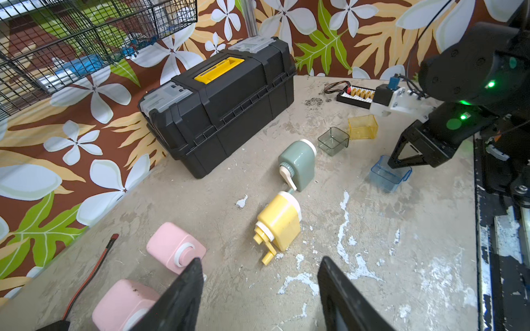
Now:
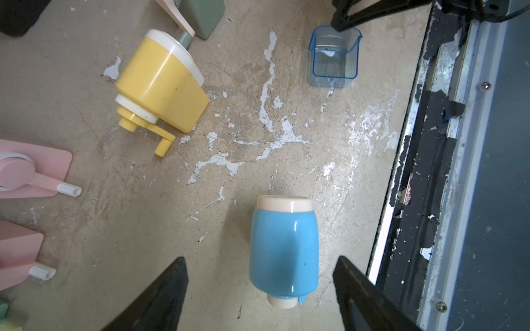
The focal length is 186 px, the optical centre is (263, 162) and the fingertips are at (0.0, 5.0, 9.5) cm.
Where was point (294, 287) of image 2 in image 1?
out of view
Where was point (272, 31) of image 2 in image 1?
[346, 191]
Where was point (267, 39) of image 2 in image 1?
[342, 196]
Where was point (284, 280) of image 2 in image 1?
out of view
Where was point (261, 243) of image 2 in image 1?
out of view
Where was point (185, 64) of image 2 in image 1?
[297, 210]
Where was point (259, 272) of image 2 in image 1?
out of view
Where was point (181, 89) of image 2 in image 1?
[291, 223]
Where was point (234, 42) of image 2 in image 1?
[319, 195]
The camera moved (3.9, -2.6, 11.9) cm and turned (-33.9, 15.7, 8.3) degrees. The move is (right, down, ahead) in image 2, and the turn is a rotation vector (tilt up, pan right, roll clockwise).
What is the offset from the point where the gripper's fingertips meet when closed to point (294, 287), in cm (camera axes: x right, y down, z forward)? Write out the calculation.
In image 1: out of view, so can't triangulate
Depth by eye ≈ 13.1 cm
Right of the camera ≈ 2.2 cm
Down from the camera ≈ 8.3 cm
From the fingertips = (right, down, depth) - fingertips = (2.2, 8.3, 13.1) - (0.0, 5.0, 9.5) = (2.2, 3.3, 3.6) cm
Between the fingers? no
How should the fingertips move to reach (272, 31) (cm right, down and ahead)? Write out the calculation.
In image 1: (346, 191)
Lens distortion: small, but non-square pixels can throw off triangulation
Depth by eye ≈ 24.8 cm
Right of the camera ≈ 1.3 cm
Down from the camera ≈ -16.4 cm
From the fingertips = (right, down, depth) - fingertips = (1.3, -16.4, 24.8) - (0.0, 5.0, 9.5) = (1.3, -21.4, 15.3) cm
Between the fingers? no
